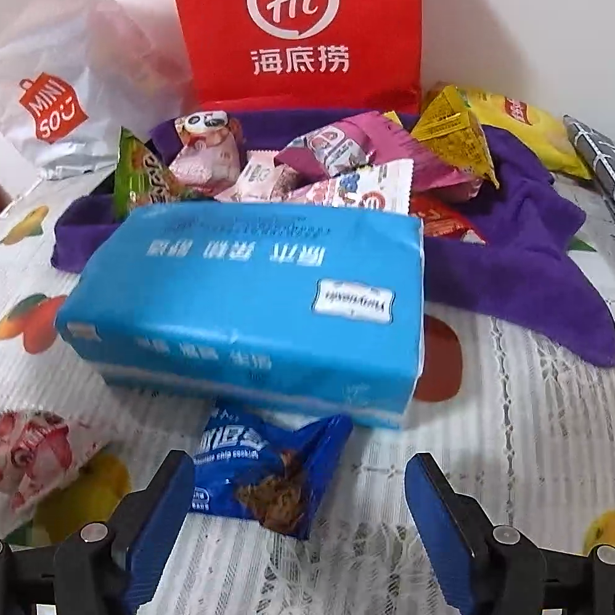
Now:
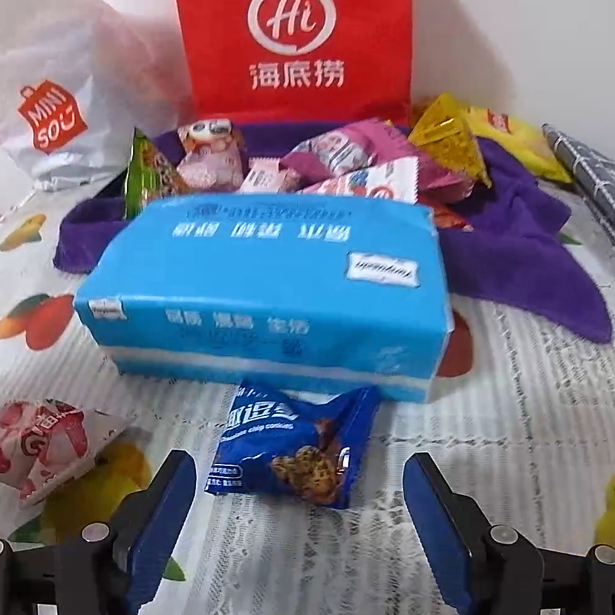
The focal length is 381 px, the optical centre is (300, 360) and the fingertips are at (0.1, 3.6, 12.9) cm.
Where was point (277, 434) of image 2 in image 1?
[243, 463]
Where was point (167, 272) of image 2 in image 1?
[140, 294]
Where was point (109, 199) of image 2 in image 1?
[107, 195]
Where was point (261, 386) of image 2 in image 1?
[236, 407]
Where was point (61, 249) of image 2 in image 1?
[57, 249]
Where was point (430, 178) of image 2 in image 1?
[432, 177]
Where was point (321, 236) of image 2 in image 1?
[294, 259]
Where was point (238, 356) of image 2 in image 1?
[211, 379]
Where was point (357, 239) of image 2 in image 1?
[332, 263]
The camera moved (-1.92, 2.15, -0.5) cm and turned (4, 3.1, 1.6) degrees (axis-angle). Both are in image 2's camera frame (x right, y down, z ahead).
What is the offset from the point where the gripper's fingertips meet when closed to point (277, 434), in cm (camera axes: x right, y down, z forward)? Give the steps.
Match in image 1: (243, 463)
Lens distortion: small
Without the rotation = (243, 463) rotated by (-4, -3.1, -1.6) degrees = (224, 495)
Parallax in y = 495 - 434 = 61 px
Pixels from centre = 495 - 360 = 135 px
Depth = (focal length * move down - pixels from centre * move ahead) / parallax = (381 * 2.15 - 135 * (-0.5)) / 61 = (819.15 - (-67.5)) / 61 = 886.65 / 61 = 14.5 cm
Right of the camera = (x - centre x) * depth / focal length = (277 - 300) * 14.5 / 381 = -0.9 cm
Down from the camera = (y - centre y) * depth / focal length = (434 - 360) * 14.5 / 381 = 2.8 cm
From the fingertips = (right, down, depth) - fingertips = (-0.9, 2.8, 14.5) - (0.1, 3.6, 12.9) = (-1.0, -0.8, 1.6) cm
Between the fingers? no
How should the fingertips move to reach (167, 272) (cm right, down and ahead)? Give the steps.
Match in image 1: (140, 294)
Lens distortion: large, but it mostly cancels out here
Without the rotation = (140, 294) rotated by (-4, -3.1, -1.6) degrees = (115, 325)
Parallax in y = 325 - 272 = 53 px
Pixels from centre = 325 - 360 = -35 px
Depth = (focal length * move down - pixels from centre * move ahead) / parallax = (381 * 2.15 - (-35) * (-0.5)) / 53 = (819.15 - 17.5) / 53 = 801.65 / 53 = 15.1 cm
Right of the camera: about -5.6 cm
Down from the camera: about -3.7 cm
From the fingertips = (right, down, depth) - fingertips = (-5.6, -3.7, 15.1) - (0.1, 3.6, 12.9) = (-5.7, -7.3, 2.2) cm
Between the fingers? no
